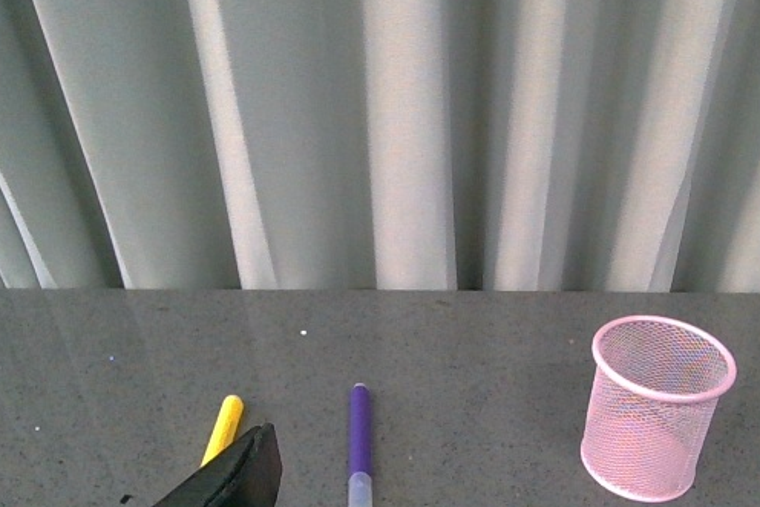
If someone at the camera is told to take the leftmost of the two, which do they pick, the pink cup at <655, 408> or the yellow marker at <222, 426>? The yellow marker.
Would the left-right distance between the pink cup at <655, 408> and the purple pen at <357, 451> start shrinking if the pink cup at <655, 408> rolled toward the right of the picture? No.
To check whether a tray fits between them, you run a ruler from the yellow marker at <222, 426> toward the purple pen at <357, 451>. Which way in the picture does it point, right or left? Right.
